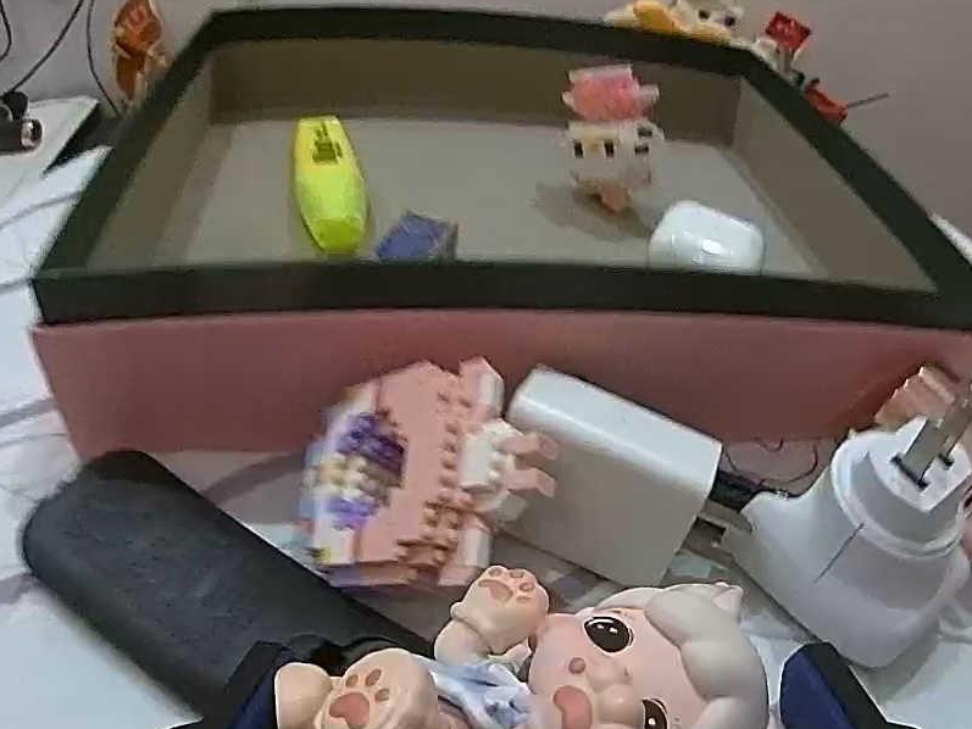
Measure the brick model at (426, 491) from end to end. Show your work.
Actual size ≈ 4.9 cm
Edges: (426, 362), (426, 583)
Size in the image = 583 - 362 = 221 px
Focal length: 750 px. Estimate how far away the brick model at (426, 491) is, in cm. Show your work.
Depth = focal length * actual size / size in the image = 750 * 4.9 / 221 = 16.6 cm
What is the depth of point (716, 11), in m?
0.866
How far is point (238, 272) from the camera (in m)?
0.154
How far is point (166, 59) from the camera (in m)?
0.908
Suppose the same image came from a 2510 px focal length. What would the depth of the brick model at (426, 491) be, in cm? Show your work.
Depth = focal length * actual size / size in the image = 2510 * 4.9 / 221 = 55.7 cm
